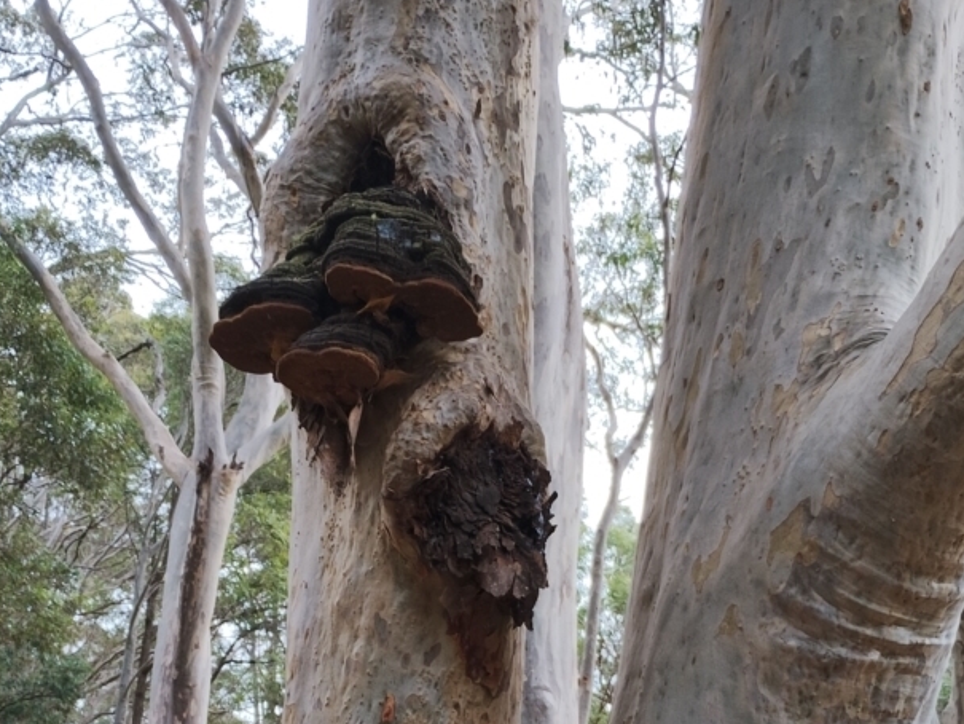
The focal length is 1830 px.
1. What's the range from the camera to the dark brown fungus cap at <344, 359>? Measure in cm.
302.0 cm.
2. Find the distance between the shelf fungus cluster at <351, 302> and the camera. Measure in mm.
3068 mm.
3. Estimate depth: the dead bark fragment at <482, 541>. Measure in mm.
3017 mm.
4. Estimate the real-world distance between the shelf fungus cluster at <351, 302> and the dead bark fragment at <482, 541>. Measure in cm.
46.1 cm.
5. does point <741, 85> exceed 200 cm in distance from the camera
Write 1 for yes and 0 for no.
1
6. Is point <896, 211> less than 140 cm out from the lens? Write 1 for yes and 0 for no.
0
